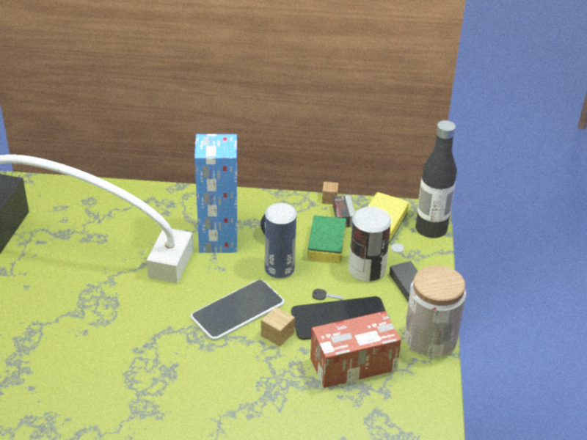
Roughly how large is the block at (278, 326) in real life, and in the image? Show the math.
True size ≈ 5.6 cm
Endpoints: (263, 318), (292, 334)
Size in pixels = √((292 - 263)² + (334 - 318)²) = 33 px
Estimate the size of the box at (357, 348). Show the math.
True size ≈ 14.5 cm
Endpoints: (311, 359), (400, 338)
Size in pixels = √((400 - 311)² + (359 - 338)²) = 91 px
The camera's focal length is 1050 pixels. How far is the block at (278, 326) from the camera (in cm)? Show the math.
Depth = focal length · true size / size in pixels = 1050 · 5.6 / 33 = 178.2 cm
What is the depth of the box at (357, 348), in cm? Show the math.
Depth = focal length · true size / size in pixels = 1050 · 14.5 / 91 = 167.3 cm
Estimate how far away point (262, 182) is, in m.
2.424
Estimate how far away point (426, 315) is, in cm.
163.8
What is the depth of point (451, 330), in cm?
166.2
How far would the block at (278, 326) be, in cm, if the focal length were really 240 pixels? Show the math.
Depth = focal length · true size / size in pixels = 240 · 5.6 / 33 = 40.7 cm
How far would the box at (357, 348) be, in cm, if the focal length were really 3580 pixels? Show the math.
Depth = focal length · true size / size in pixels = 3580 · 14.5 / 91 = 570.4 cm
